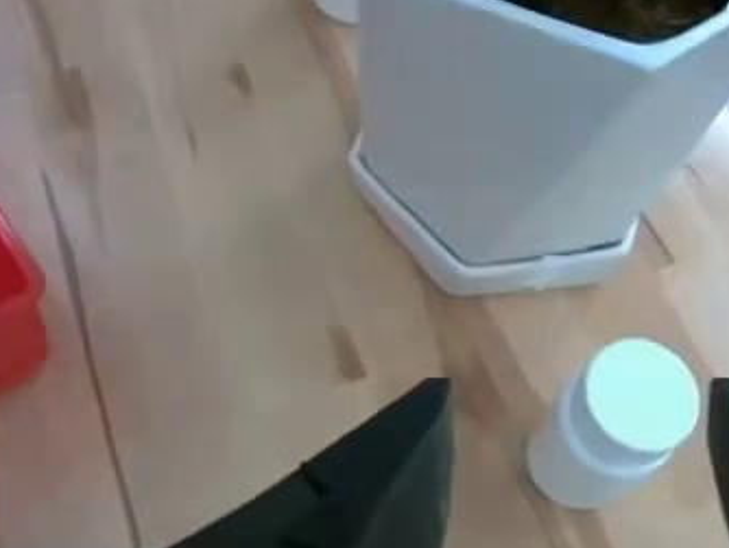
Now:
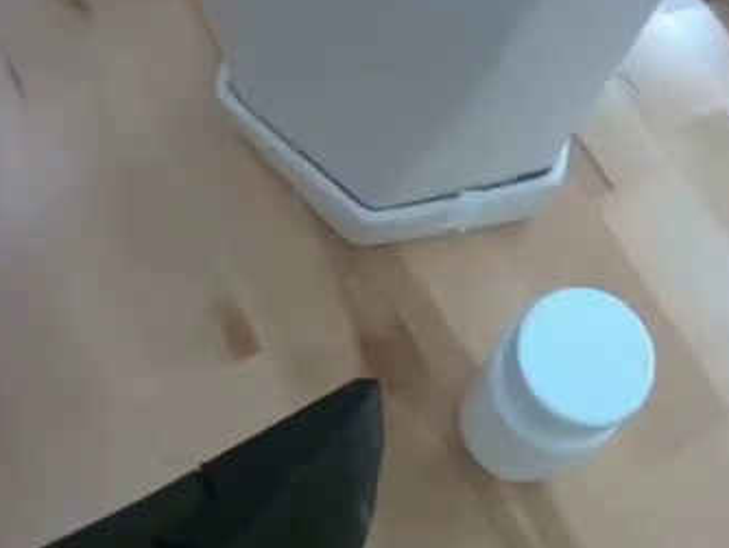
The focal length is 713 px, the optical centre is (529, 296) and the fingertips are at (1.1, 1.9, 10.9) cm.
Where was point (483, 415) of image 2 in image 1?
[548, 447]
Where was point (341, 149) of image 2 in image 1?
[449, 214]
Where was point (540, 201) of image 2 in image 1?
[609, 269]
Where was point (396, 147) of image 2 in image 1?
[495, 215]
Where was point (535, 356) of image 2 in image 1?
[599, 390]
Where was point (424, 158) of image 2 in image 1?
[513, 225]
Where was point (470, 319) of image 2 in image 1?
[542, 365]
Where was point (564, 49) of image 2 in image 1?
[639, 145]
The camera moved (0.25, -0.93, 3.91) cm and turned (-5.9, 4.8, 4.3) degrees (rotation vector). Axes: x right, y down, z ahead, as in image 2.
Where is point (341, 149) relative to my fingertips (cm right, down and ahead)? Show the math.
Same point in image 1: (449, 214)
Lens distortion: small
With the camera's turn undone = (449, 214) rotated by (5.9, -4.8, -4.3) degrees = (377, 146)
Disparity in x = 377 − 341 = 36 px
Pixels from centre = 377 − 529 = -152 px
Depth = (focal length × move right − pixels from centre × move ahead) / disparity = (713 × 0.25 − (-152) × 3.91) / 36 = (178.25 − (-594.32)) / 36 = 772.57 / 36 = 21.5 cm
Right of the camera = (x − centre x) × depth / focal length = (341 − 529) × 21.5 / 713 = -5.7 cm
Down from the camera = (y − centre y) × depth / focal length = (149 − 296) × 21.5 / 713 = -4.4 cm
From the fingertips = (right, down, depth) − fingertips = (-5.7, -4.4, 21.5) − (1.1, 1.9, 10.9) = (-6.8, -6.3, 10.6) cm
Between the fingers? no
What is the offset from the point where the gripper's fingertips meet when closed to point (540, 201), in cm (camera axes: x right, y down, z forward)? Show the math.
Same point in image 1: (609, 269)
Lens distortion: small
With the camera's turn undone = (609, 269) rotated by (5.9, -4.8, -4.3) degrees = (544, 192)
Disparity in y = 192 − 201 = -9 px, too small to triangulate
Depth by eye ≈ 25.8 cm
Right of the camera = (x − centre x) × depth / focal length = (540 − 529) × 25.8 / 713 = 0.4 cm
Down from the camera = (y − centre y) × depth / focal length = (201 − 296) × 25.8 / 713 = -3.4 cm
From the fingertips = (right, down, depth) − fingertips = (0.4, -3.4, 25.8) − (1.1, 1.9, 10.9) = (-0.7, -5.3, 14.9) cm
Between the fingers? no
